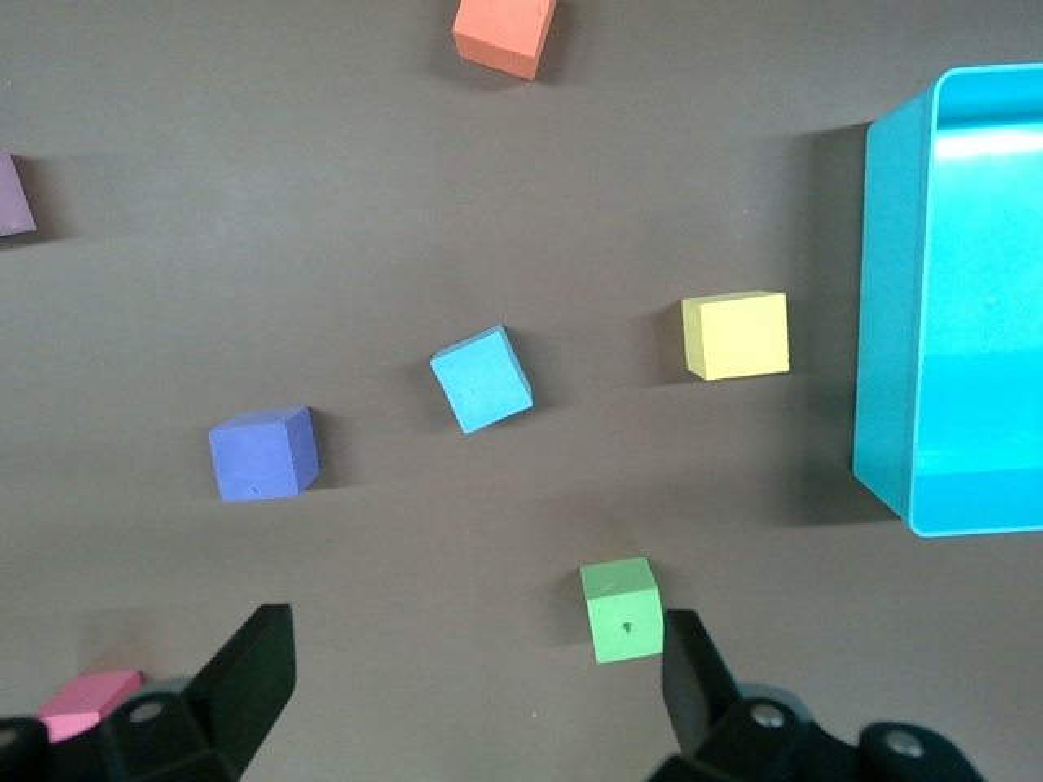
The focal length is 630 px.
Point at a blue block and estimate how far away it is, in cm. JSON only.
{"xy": [479, 373], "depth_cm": 47.6}
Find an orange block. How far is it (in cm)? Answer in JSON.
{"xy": [501, 33], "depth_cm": 43.3}
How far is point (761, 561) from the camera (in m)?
0.56
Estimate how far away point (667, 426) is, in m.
0.54
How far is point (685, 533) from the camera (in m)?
0.56
